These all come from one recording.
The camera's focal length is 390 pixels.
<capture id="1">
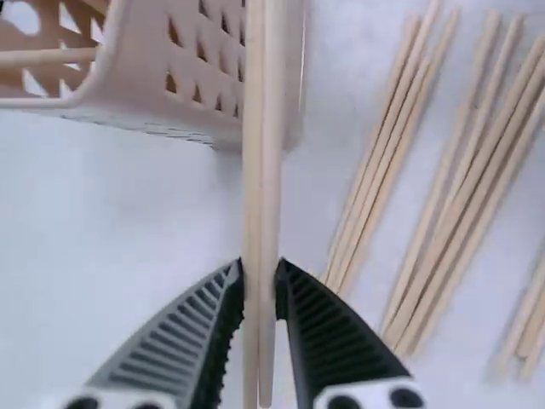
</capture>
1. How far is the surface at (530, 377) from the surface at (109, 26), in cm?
24.5 centimetres
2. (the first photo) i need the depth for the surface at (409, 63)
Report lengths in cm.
21.1 centimetres
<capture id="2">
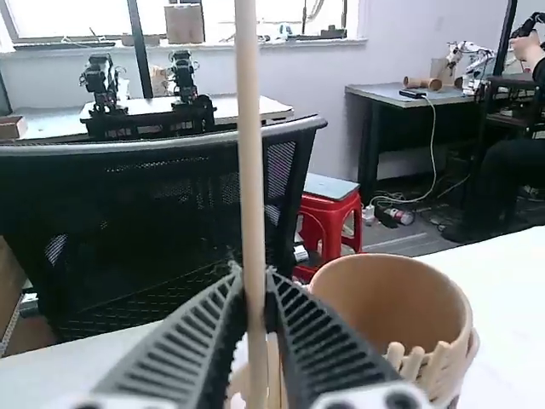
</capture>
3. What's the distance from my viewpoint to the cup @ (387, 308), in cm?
20.6 centimetres
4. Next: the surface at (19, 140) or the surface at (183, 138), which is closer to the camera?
the surface at (183, 138)
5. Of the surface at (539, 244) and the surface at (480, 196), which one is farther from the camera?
the surface at (480, 196)
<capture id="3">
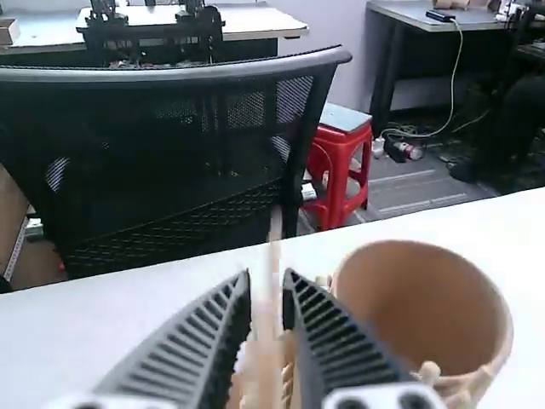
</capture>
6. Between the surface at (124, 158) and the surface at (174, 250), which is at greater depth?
the surface at (174, 250)
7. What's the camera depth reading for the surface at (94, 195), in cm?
48.8 centimetres
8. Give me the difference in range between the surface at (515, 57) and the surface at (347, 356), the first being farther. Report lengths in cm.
118.9 centimetres
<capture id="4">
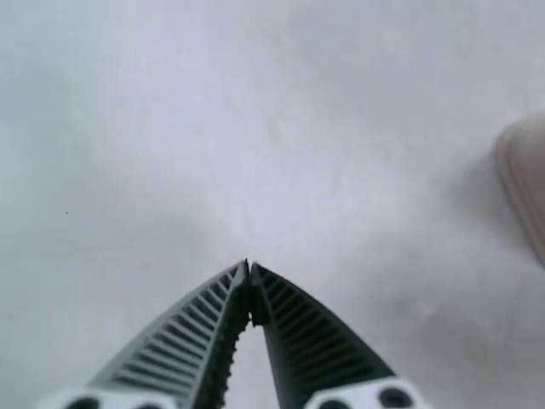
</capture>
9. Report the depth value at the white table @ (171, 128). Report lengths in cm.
15.5 centimetres
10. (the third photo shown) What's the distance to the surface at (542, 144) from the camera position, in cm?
154.0 centimetres
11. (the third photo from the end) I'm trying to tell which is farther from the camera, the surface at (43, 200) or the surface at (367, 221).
the surface at (367, 221)
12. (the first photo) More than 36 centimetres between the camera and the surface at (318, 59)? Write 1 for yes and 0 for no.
0
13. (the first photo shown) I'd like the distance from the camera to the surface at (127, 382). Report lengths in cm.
8.3 centimetres
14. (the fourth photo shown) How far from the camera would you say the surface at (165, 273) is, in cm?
15.7 centimetres
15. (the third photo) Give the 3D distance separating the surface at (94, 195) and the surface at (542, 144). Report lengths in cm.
170.3 centimetres
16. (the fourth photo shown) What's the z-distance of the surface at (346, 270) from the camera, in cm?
15.2 centimetres
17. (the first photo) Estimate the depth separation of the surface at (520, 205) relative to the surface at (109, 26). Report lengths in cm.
9.2 centimetres
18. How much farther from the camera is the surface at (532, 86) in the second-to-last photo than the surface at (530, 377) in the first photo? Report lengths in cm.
97.7 centimetres
